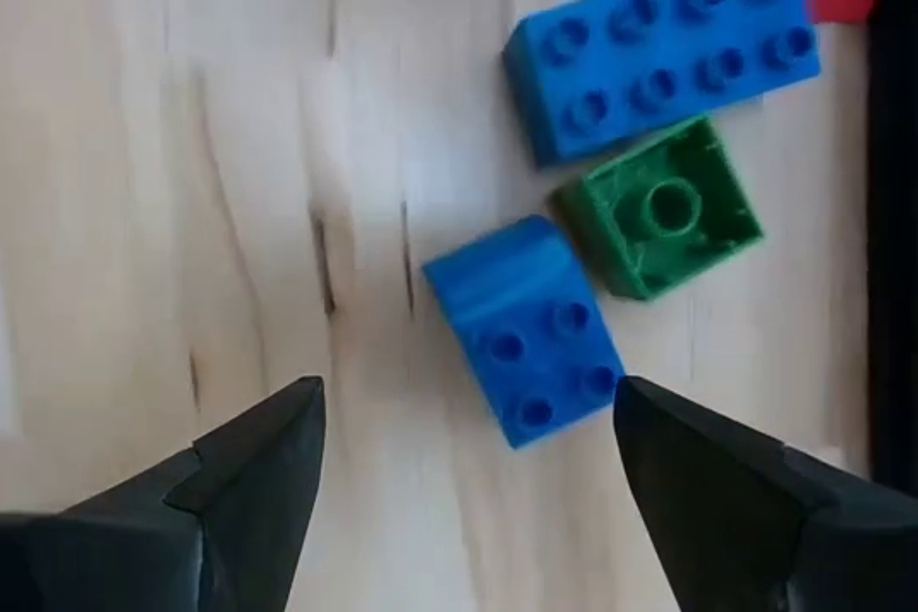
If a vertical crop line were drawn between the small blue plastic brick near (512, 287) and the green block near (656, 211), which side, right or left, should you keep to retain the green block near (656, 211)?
right

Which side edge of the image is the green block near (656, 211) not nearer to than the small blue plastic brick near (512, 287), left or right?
left

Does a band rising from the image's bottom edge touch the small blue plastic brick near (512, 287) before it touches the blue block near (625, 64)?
yes

